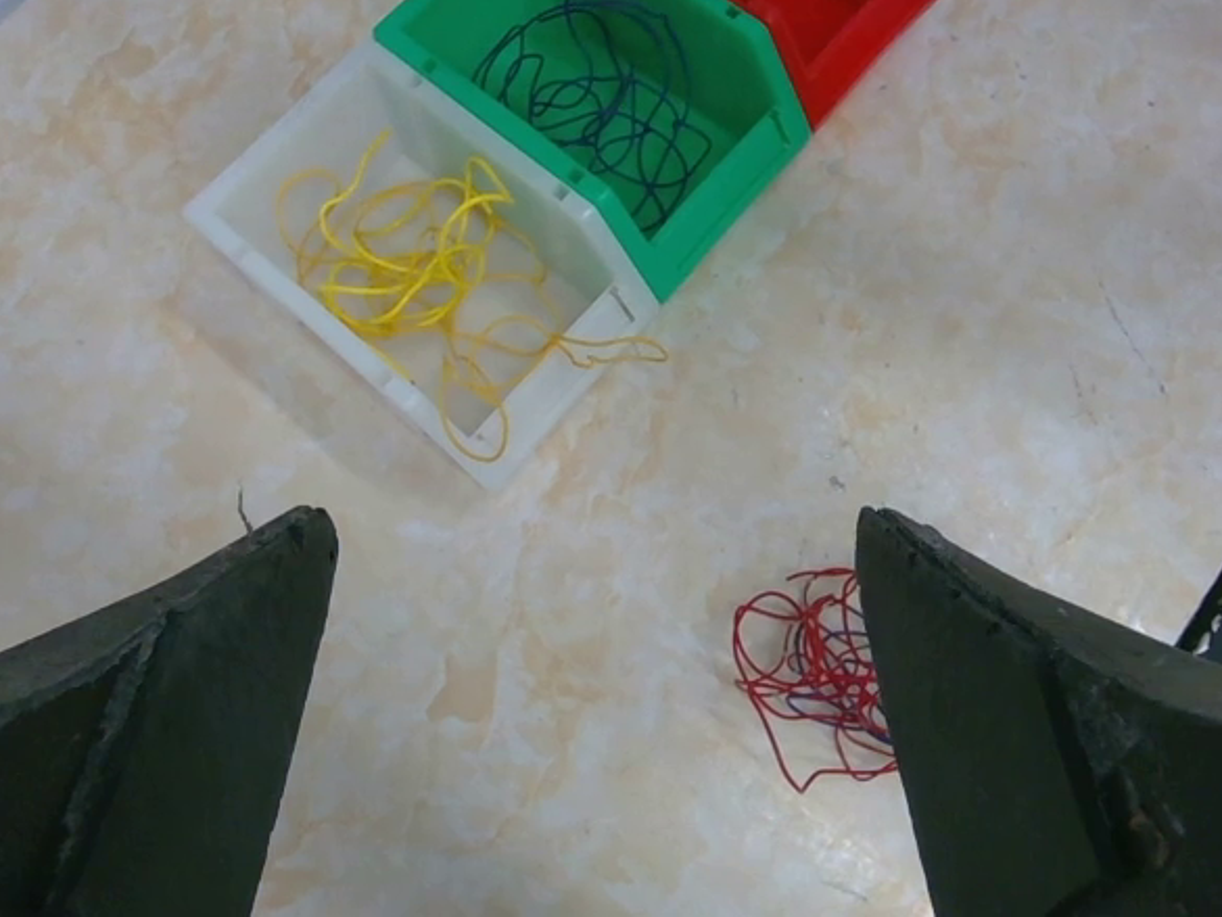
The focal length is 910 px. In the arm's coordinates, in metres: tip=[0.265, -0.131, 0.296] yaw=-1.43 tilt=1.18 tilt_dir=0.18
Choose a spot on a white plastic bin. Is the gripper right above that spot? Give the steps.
White plastic bin: pixel (370, 97)
Spot straight below the gripper: (647, 642)
Error right in the image: about -0.125 m
Error up in the image: about 0.247 m
Image right, in the arm's axes = (cos(yaw), sin(yaw)) = (cos(-1.43), sin(-1.43)) = (0.140, -0.990)
Image up, in the arm's axes = (-sin(yaw), cos(yaw)) = (0.990, 0.140)
Move = error right * image right + error up * image up = -0.125 * (0.140, -0.990) + 0.247 * (0.990, 0.140) = (0.227, 0.158) m
Goal = tip + move = (0.265, -0.131) + (0.227, 0.158) = (0.492, 0.027) m
Distance to move = sqrt(0.227^2 + 0.158^2) = 0.277 m
Lined up (within 0.02 m)? 0.277 >= 0.02, so no
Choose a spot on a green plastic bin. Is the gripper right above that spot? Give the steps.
Green plastic bin: pixel (450, 19)
Spot straight below the gripper: (647, 642)
Error right in the image: about -0.090 m
Error up in the image: about 0.294 m
Image right, in the arm's axes = (cos(yaw), sin(yaw)) = (cos(-1.43), sin(-1.43)) = (0.140, -0.990)
Image up, in the arm's axes = (-sin(yaw), cos(yaw)) = (0.990, 0.140)
Move = error right * image right + error up * image up = -0.090 * (0.140, -0.990) + 0.294 * (0.990, 0.140) = (0.278, 0.130) m
Goal = tip + move = (0.265, -0.131) + (0.278, 0.130) = (0.543, -0.001) m
Distance to move = sqrt(0.278^2 + 0.130^2) = 0.307 m
Lined up (within 0.02 m)? 0.307 >= 0.02, so no
